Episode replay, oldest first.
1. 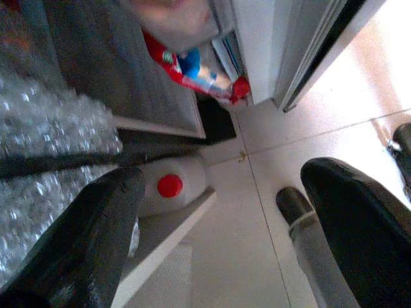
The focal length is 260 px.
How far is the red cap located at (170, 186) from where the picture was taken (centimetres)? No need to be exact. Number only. 50
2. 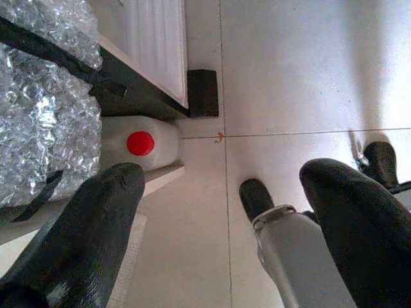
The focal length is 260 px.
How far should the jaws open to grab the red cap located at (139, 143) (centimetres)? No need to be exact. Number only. 5
